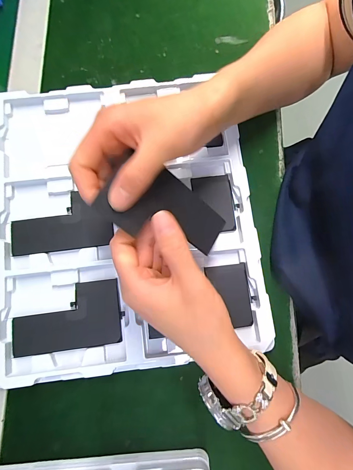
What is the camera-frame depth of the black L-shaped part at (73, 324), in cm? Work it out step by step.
Edges: (12, 325), (120, 311)
Real size across the view ≈ 11.1 cm
Size in pixels = √((120 - 12)² + (325 - 311)²) = 109 px
Focal length ≈ 280 px
Depth = focal length × real size / size in pixels = 280 × 11.1 / 109 = 28.5 cm
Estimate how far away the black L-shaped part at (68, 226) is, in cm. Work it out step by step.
Edges: (10, 238), (112, 224)
Real size across the view ≈ 11.1 cm
Size in pixels = √((112 - 10)² + (238 - 224)²) = 103 px
Depth = focal length × real size / size in pixels = 280 × 11.1 / 103 = 30.2 cm
